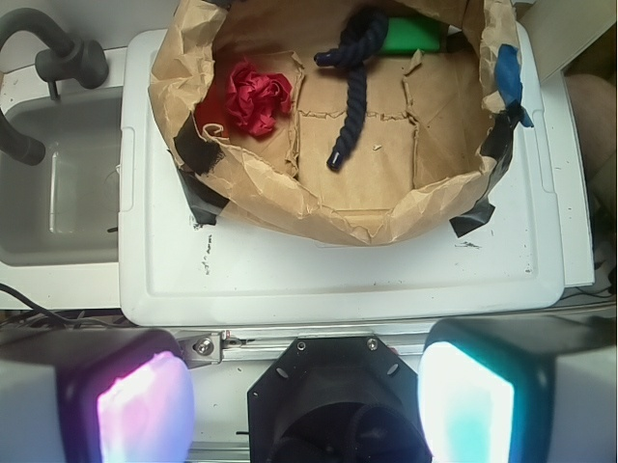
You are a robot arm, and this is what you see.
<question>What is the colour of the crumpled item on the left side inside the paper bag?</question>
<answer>The crumpled item is red.</answer>
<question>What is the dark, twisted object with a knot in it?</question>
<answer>A knotted rope</answer>
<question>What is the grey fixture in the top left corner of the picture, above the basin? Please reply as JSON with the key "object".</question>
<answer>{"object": "faucet"}</answer>
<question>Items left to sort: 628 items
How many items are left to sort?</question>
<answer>There are 628 items left to sort.</answer>
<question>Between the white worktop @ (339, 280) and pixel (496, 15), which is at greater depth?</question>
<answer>The white worktop @ (339, 280)</answer>
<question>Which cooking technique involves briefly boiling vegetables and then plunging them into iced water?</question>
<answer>Blanching</answer>
